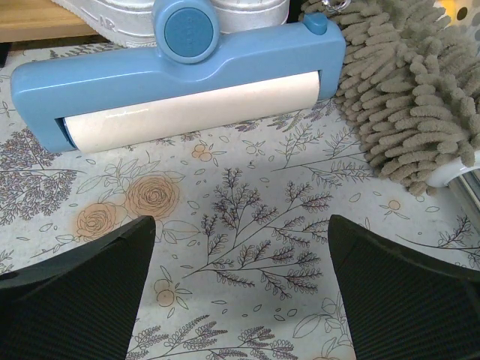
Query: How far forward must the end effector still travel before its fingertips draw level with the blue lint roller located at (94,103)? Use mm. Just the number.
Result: 85
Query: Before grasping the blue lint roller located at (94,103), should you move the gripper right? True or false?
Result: false
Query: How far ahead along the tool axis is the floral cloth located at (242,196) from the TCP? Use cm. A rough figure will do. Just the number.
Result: 5
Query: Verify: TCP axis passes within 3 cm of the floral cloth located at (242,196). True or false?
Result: false
